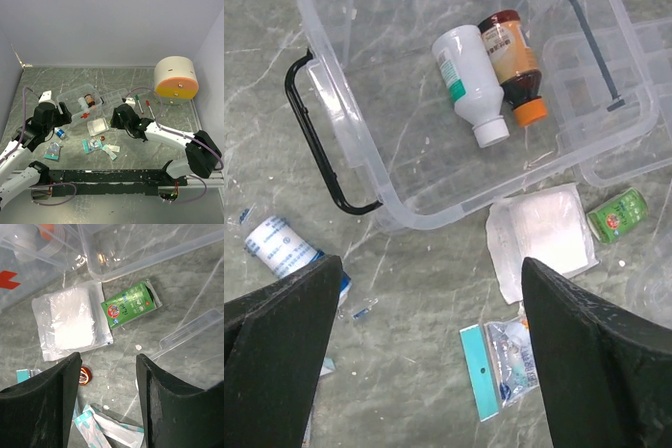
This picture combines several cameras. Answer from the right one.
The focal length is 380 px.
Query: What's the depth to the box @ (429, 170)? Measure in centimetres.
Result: ~34.4 cm
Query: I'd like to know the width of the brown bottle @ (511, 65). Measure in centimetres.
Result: ~4.0 cm
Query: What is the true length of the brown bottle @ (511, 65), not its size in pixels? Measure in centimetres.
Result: ~10.0 cm
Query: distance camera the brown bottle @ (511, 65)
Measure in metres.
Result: ~0.330 m
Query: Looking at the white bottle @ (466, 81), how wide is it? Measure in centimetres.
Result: ~4.2 cm
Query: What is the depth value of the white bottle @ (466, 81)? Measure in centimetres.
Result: ~31.9 cm
